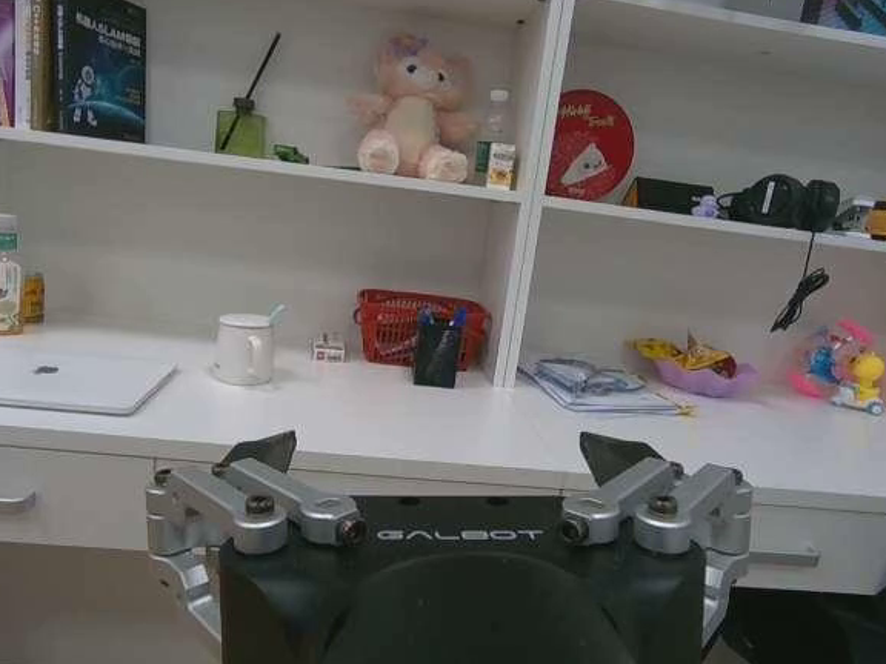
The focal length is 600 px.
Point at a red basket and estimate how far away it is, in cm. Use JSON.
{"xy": [388, 329], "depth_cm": 111.1}
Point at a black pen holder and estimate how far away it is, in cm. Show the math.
Pixel: (436, 352)
Endpoints: (416, 346), (459, 351)
Size in the image = √((459 - 416)² + (351 - 346)²) = 43 px
Actual size ≈ 7.3 cm
Depth = focal length × actual size / size in the image = 600 × 7.3 / 43 = 101.9 cm
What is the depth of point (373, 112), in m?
1.099
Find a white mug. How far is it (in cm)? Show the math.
Pixel: (245, 349)
Endpoints: (238, 384), (250, 314)
Size in the image = √((250 - 238)² + (384 - 314)²) = 71 px
Actual size ≈ 10.8 cm
Depth = focal length × actual size / size in the image = 600 × 10.8 / 71 = 91.3 cm
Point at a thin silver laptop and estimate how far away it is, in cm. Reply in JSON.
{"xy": [49, 381], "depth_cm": 79.3}
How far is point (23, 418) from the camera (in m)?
0.705
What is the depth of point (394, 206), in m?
1.243
